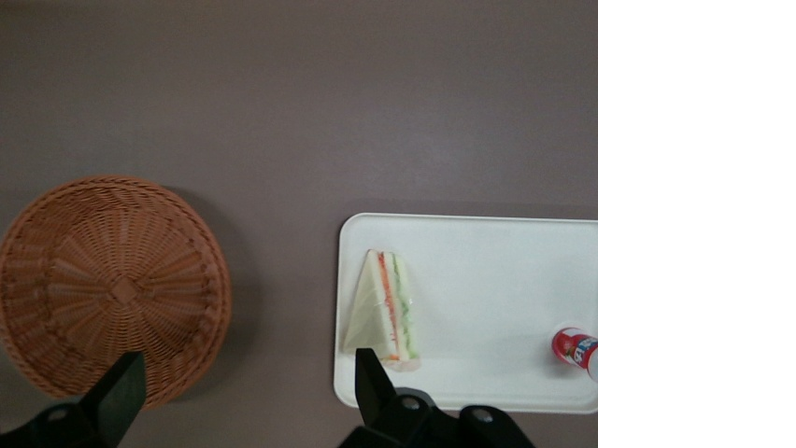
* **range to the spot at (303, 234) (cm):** 48.9
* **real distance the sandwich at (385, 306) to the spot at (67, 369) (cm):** 41.8
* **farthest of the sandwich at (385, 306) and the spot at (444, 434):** sandwich at (385, 306)
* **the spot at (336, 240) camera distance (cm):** 49.0
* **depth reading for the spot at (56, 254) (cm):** 47.7
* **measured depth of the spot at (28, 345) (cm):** 45.3
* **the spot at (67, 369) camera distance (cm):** 46.4
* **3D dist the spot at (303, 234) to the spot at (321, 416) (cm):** 25.6
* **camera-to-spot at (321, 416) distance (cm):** 50.3
